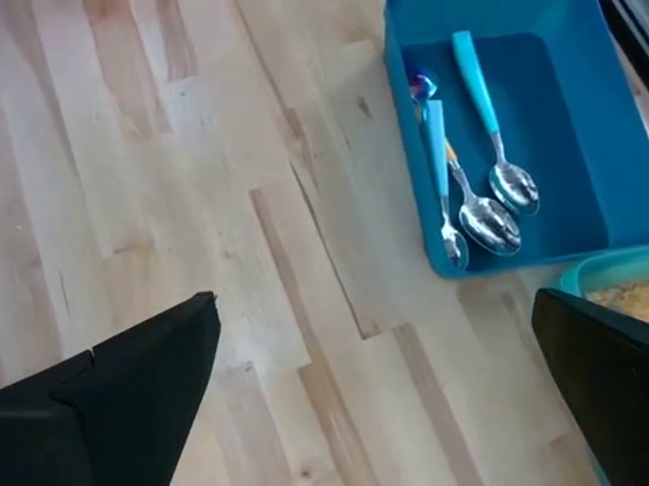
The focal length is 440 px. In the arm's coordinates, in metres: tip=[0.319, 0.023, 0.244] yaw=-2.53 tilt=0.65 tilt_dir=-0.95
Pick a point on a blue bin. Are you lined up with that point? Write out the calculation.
Blue bin: at (557, 85)
Going straight down, the gripper lands at: (361, 354)
Offset right in the image ≈ 0.192 m
Offset up in the image ≈ 0.256 m
Image right, in the arm's axes = (cos(yaw), sin(yaw)) = (cos(-2.53), sin(-2.53)) = (-0.819, -0.574)
Image up, in the arm's axes = (-sin(yaw), cos(yaw)) = (0.574, -0.819)
Move = offset right × image right + offset up × image up = 0.192 × (-0.819, -0.574) + 0.256 × (0.574, -0.819) = (-0.010, -0.320) m
Target = tip + move = (0.319, 0.023) + (-0.010, -0.320) = (0.309, -0.297) m
Length of the move = √((-0.010)² + (-0.320)²) = 0.320 m
Lined up (within 0.02 m)? 0.320 ≥ 0.02, so no
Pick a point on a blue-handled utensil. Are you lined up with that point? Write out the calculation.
Blue-handled utensil: at (513, 182)
Going straight down, the gripper lands at: (361, 354)
Offset right in the image ≈ 0.130 m
Offset up in the image ≈ 0.143 m
Image right, in the arm's axes = (cos(yaw), sin(yaw)) = (cos(-2.53), sin(-2.53)) = (-0.819, -0.574)
Image up, in the arm's axes = (-sin(yaw), cos(yaw)) = (0.574, -0.819)
Move = offset right × image right + offset up × image up = 0.130 × (-0.819, -0.574) + 0.143 × (0.574, -0.819) = (-0.024, -0.192) m
Target = tip + move = (0.319, 0.023) + (-0.024, -0.192) = (0.295, -0.169) m
Length of the move = √((-0.024)² + (-0.192)²) = 0.193 m
Lined up (within 0.02 m)? 0.193 ≥ 0.02, so no
